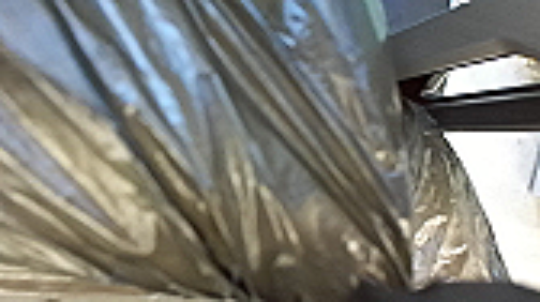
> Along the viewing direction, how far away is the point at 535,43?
4.8 inches
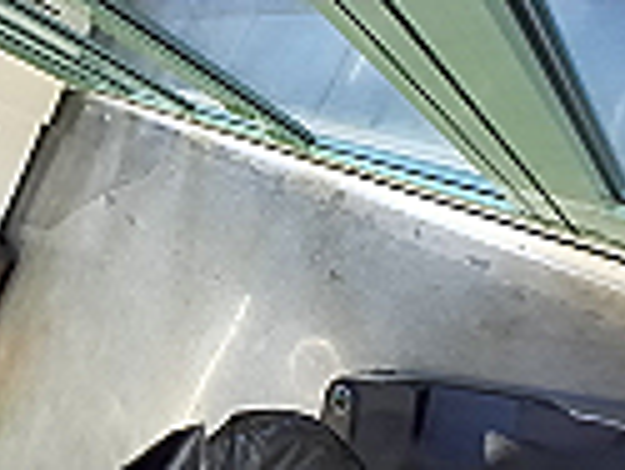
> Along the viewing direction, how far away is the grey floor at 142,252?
88.9 inches
